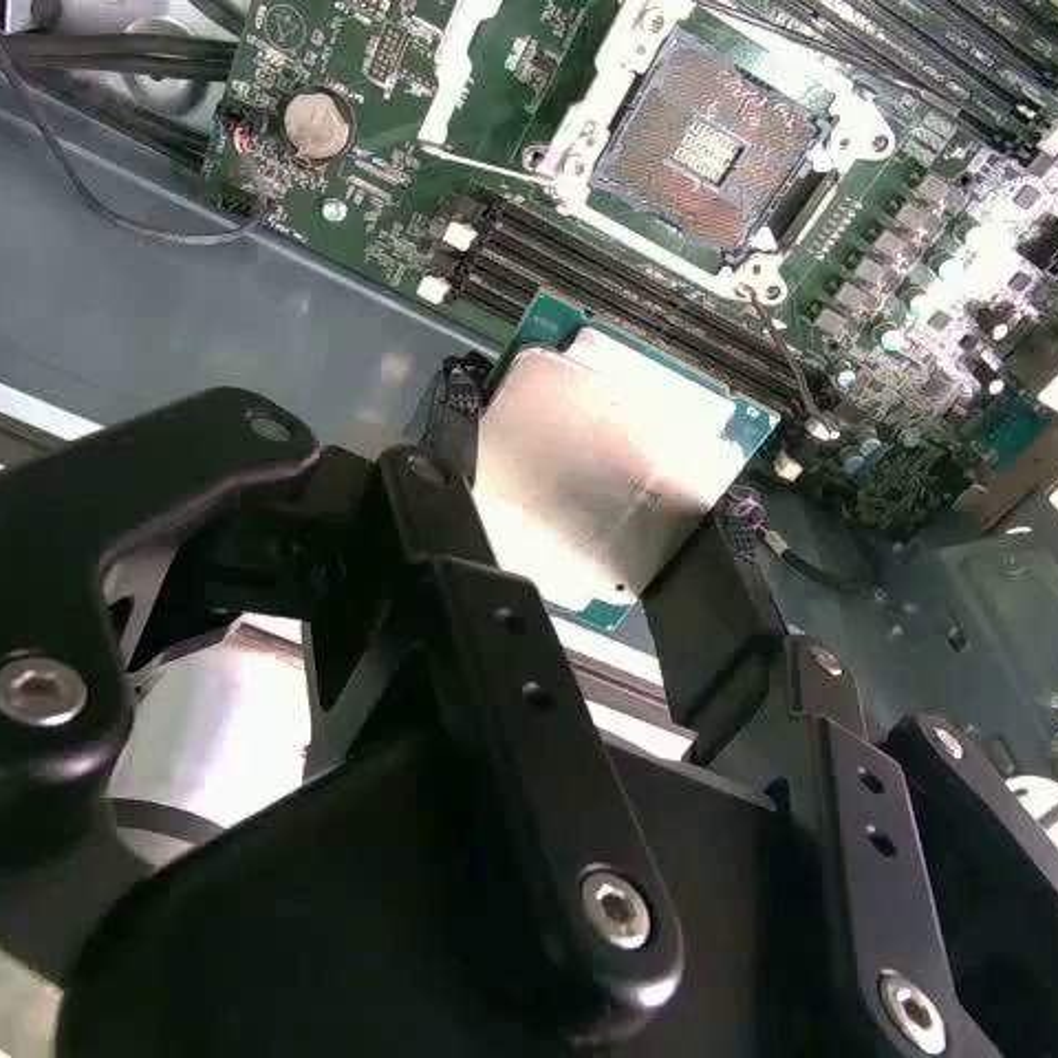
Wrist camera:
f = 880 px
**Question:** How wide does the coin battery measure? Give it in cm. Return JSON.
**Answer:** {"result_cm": 2}

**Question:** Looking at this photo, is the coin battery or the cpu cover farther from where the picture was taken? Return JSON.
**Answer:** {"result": "coin battery"}

